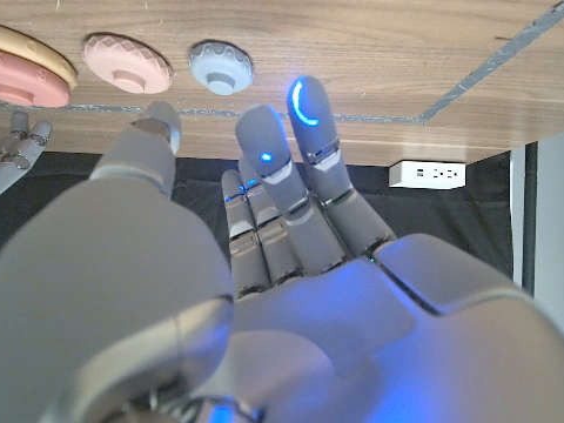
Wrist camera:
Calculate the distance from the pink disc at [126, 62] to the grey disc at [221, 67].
8.6 cm
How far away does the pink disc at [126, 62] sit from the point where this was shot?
23.7 cm
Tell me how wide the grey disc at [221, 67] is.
5.8 cm
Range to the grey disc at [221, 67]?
23.8 cm
